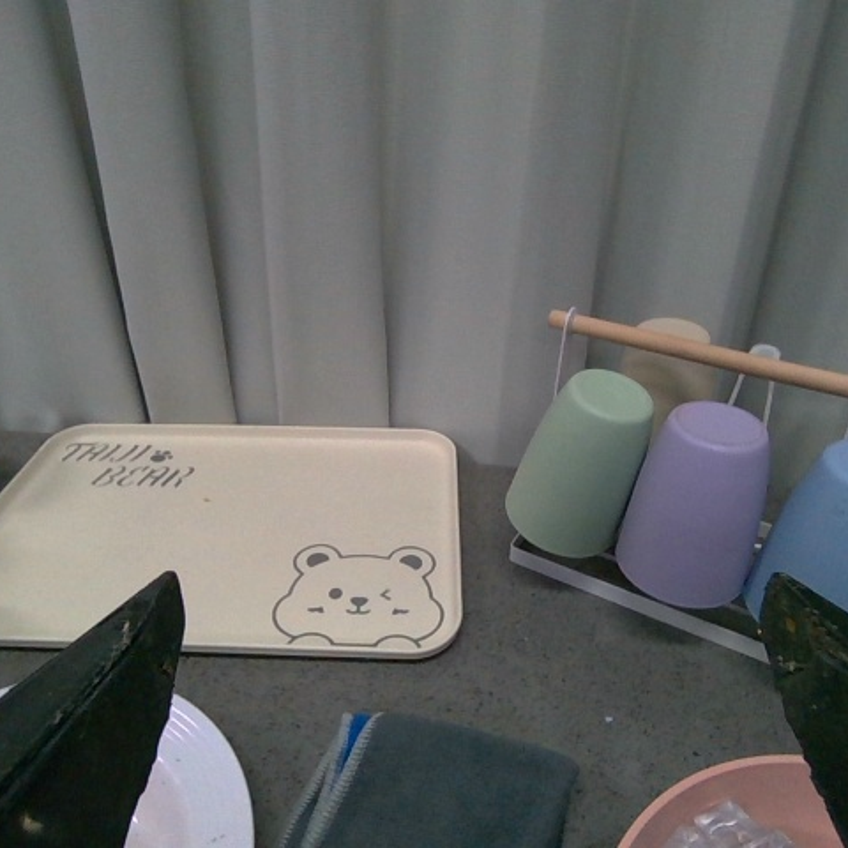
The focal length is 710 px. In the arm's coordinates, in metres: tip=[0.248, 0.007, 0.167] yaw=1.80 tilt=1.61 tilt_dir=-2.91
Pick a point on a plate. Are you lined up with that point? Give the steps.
Plate: pixel (193, 804)
Spot straight below the gripper: below the picture
Offset right in the picture ≈ -0.117 m
Offset up in the picture ≈ 0.138 m
Picture right, in the arm's axes = (cos(yaw), sin(yaw)) = (cos(1.80), sin(1.80)) = (-0.227, 0.974)
Picture up, in the arm's axes = (-sin(yaw), cos(yaw)) = (-0.974, -0.227)
Move = offset right × picture right + offset up × picture up = -0.117 × (-0.227, 0.974) + 0.138 × (-0.974, -0.227) = (-0.108, -0.145) m
Target = tip + move = (0.248, 0.007) + (-0.108, -0.145) = (0.140, -0.138) m
Distance to move = √((-0.108)² + (-0.145)²) = 0.181 m
Lined up (within 0.02 m)? 0.181 ≥ 0.02, so no
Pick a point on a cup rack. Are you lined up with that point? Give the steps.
Cup rack: pixel (726, 626)
Spot straight below the gripper: below the picture
Offset right in the picture ≈ 0.194 m
Offset up in the picture ≈ 0.265 m
Picture right, in the arm's axes = (cos(yaw), sin(yaw)) = (cos(1.80), sin(1.80)) = (-0.227, 0.974)
Picture up, in the arm's axes = (-sin(yaw), cos(yaw)) = (-0.974, -0.227)
Move = offset right × picture right + offset up × picture up = 0.194 × (-0.227, 0.974) + 0.265 × (-0.974, -0.227) = (-0.302, 0.129) m
Target = tip + move = (0.248, 0.007) + (-0.302, 0.129) = (-0.054, 0.136) m
Distance to move = √((-0.302)² + 0.129²) = 0.328 m
Lined up (within 0.02 m)? 0.328 ≥ 0.02, so no
